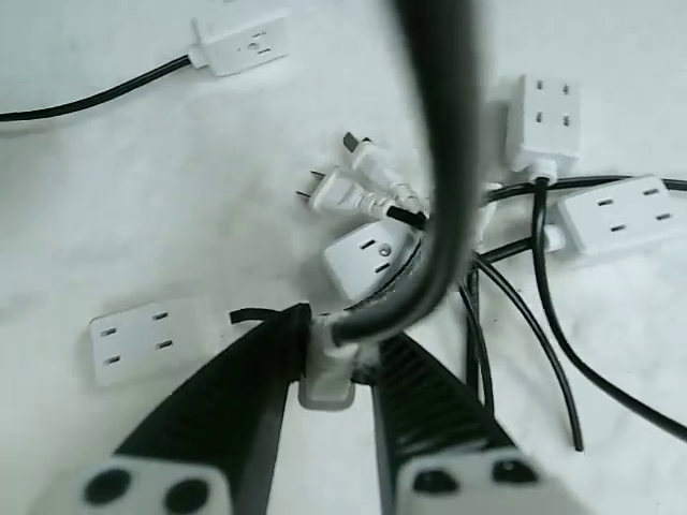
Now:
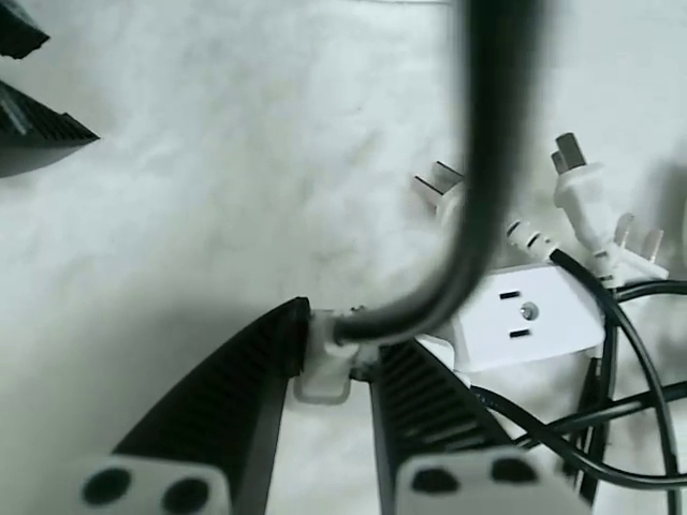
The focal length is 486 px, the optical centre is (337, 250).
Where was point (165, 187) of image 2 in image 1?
[148, 261]
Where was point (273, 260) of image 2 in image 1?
[235, 284]
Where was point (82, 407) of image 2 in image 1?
[135, 424]
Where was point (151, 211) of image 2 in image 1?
[143, 281]
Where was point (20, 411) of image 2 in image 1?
[95, 441]
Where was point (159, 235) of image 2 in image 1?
[153, 295]
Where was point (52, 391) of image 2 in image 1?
[112, 420]
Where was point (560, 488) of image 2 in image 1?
on the gripper
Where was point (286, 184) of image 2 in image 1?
[229, 229]
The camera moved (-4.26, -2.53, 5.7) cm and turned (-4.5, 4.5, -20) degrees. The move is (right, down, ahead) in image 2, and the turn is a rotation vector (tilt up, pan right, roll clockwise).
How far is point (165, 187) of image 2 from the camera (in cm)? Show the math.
Match in image 1: (148, 261)
Lens distortion: small
With the camera's turn undone = (148, 261) rotated by (4.5, -4.5, 20) degrees = (117, 148)
Parallax in x = 117 - 165 = -48 px
Pixels from centre = 117 - 337 = -220 px
Depth = (focal length · move right - pixels from centre · move ahead) / parallax = (486 · (-4.26) - (-220) · 5.7) / (-48) = (-2070.36 - (-1254)) / (-48) = -816.36 / (-48) = 17.0 cm
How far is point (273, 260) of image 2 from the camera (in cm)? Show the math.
Match in image 1: (235, 284)
Lens distortion: small
With the camera's turn undone = (235, 284) rotated by (4.5, -4.5, 20) degrees = (196, 202)
Parallax in x = 196 - 273 = -77 px
Pixels from centre = 196 - 337 = -141 px
Depth = (focal length · move right - pixels from centre · move ahead) / parallax = (486 · (-4.26) - (-141) · 5.7) / (-77) = (-2070.36 - (-803.7)) / (-77) = -1266.66 / (-77) = 16.5 cm
